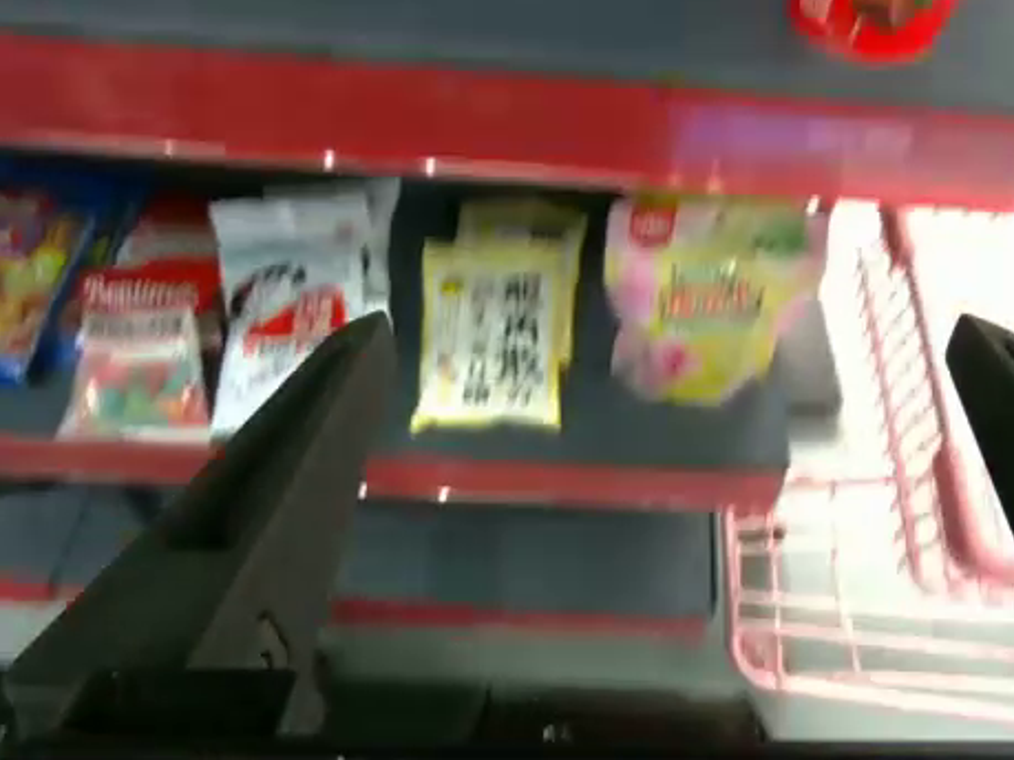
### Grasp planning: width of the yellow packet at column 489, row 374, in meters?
0.123 m

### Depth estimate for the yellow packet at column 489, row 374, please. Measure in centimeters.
65.2 cm

